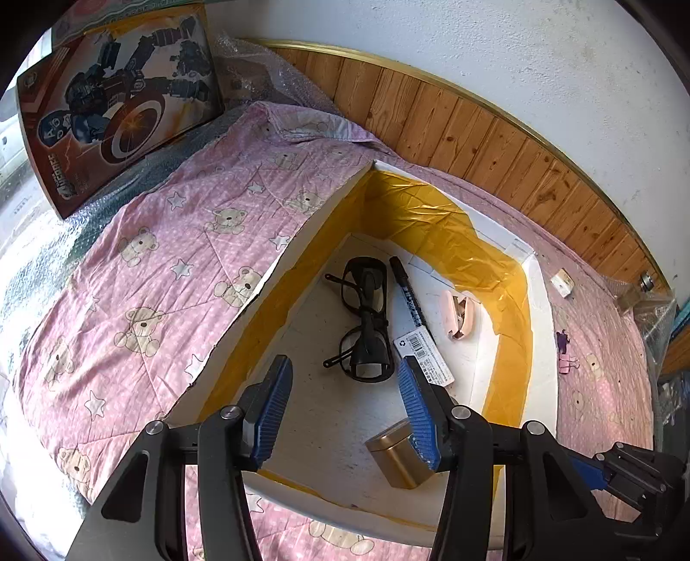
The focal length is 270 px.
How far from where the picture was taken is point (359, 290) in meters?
0.282

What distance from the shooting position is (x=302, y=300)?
0.275 m

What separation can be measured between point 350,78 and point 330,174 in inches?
11.18

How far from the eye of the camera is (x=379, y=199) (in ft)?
0.998

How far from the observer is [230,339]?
13.6 cm

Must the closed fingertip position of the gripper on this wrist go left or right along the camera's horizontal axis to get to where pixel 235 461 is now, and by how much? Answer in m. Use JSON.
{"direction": "left", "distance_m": 0.031}

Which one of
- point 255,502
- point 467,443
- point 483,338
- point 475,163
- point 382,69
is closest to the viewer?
point 467,443

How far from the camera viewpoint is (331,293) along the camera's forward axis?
0.298 meters

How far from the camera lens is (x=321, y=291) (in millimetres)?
295

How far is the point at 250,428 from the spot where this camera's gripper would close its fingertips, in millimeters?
66

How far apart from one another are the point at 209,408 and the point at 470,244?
12.37 inches

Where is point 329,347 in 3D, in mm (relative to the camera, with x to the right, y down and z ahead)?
(-16, 54, 260)

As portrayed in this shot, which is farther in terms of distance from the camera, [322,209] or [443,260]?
[443,260]

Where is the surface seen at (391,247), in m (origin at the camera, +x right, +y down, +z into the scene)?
(0.062, -0.060, 0.346)

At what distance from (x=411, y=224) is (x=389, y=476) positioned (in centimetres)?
27.5

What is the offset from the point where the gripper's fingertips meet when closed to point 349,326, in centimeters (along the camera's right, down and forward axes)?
(0.6, 0.1, 14.9)

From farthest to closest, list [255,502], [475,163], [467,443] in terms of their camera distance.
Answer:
[475,163], [255,502], [467,443]

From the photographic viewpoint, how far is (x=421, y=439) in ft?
0.261

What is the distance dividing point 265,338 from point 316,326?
0.072 m

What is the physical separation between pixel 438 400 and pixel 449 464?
26 mm

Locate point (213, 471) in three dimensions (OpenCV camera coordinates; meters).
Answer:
(-0.034, 0.046, 0.051)

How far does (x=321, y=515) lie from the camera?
0.329 feet

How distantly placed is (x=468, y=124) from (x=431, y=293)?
0.439 meters

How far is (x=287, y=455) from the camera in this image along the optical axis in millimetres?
191

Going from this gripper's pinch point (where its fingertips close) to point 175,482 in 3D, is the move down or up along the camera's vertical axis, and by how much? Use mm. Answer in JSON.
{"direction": "down", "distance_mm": 23}

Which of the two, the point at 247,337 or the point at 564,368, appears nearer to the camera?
the point at 247,337

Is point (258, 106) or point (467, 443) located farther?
point (258, 106)
